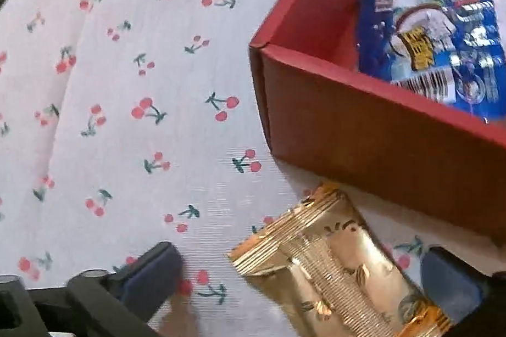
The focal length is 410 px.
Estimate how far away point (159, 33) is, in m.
0.200
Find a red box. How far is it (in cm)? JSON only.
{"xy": [331, 120], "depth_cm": 12.6}
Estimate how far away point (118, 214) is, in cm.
15.9
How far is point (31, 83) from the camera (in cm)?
18.0
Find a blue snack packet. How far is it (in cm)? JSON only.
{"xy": [428, 38], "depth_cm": 16.0}
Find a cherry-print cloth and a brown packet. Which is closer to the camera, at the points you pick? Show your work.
Cherry-print cloth: at (105, 132), depth ≈ 17.5 cm
Brown packet: at (318, 261), depth ≈ 14.5 cm
Comparison: 14.5 < 17.5
Closer: brown packet
